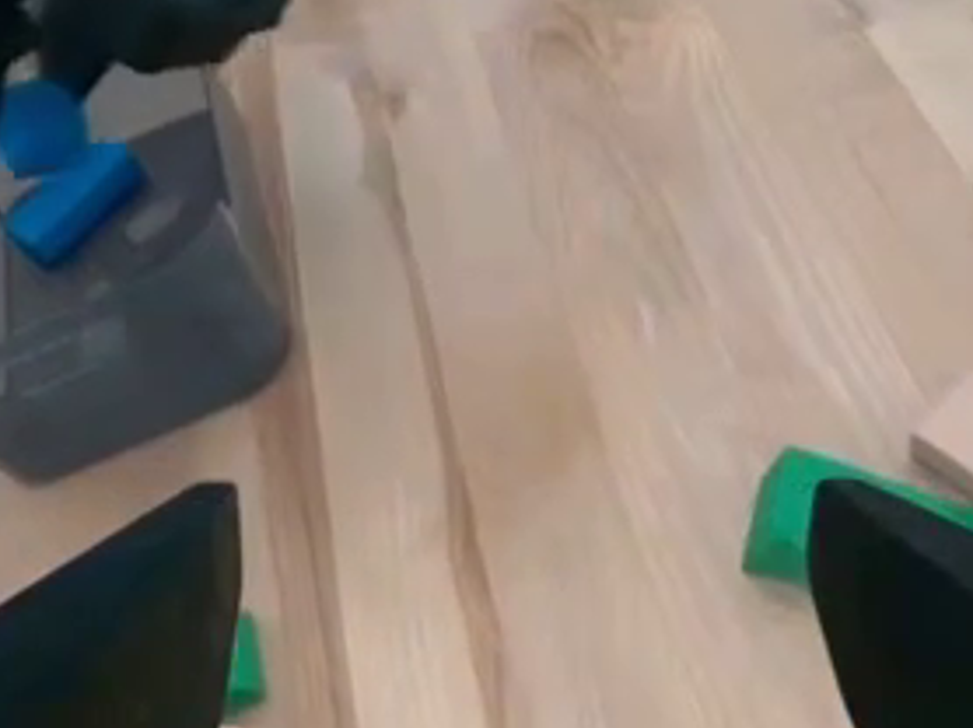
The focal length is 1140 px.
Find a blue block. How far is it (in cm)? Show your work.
Location: (68, 204)
Opposite edges: (21, 249), (128, 148)
Size in pixels = √((128 − 21)² + (249 − 148)²) = 147 px
Real size ≈ 6.3 cm
Depth = focal length × real size ÷ size in pixels = 1140 × 6.3 ÷ 147 = 48.9 cm
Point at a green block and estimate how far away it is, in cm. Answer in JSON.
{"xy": [775, 558], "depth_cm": 30.7}
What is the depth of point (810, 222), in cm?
38.1
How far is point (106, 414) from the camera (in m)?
0.40
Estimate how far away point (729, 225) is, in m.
0.39
